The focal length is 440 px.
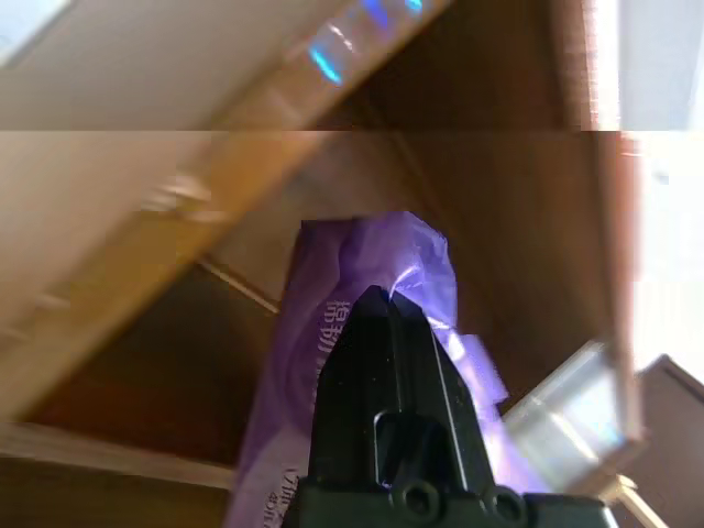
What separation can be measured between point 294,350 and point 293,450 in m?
0.025

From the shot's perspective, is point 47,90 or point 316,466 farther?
point 47,90

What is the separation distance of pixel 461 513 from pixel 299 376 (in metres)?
0.056

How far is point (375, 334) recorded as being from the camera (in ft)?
0.277

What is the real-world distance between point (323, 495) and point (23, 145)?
135 millimetres

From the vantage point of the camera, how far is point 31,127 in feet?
0.428

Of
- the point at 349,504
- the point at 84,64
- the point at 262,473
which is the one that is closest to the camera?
the point at 349,504

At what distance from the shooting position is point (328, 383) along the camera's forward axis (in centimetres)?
7.8

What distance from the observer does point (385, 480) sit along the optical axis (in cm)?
6.7

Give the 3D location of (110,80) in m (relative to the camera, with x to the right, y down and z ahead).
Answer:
(-0.077, -0.059, 0.137)

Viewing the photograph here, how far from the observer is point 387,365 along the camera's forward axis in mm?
77

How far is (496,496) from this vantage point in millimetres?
63

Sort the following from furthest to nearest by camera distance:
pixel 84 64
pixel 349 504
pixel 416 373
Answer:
1. pixel 84 64
2. pixel 416 373
3. pixel 349 504

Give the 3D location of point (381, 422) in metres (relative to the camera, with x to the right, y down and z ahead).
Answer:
(0.005, 0.026, 0.072)

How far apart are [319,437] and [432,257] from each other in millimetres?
66

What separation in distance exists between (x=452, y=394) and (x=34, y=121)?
0.143m

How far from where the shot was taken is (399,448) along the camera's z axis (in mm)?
71

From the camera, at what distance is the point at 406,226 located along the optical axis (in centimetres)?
12.4

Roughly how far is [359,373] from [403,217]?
0.062 m

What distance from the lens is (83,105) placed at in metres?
0.136

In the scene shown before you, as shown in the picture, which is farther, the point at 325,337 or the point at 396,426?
the point at 325,337

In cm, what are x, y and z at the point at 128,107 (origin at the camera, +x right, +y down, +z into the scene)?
(-7.3, -5.2, 14.1)

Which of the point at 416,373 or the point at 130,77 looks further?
the point at 130,77
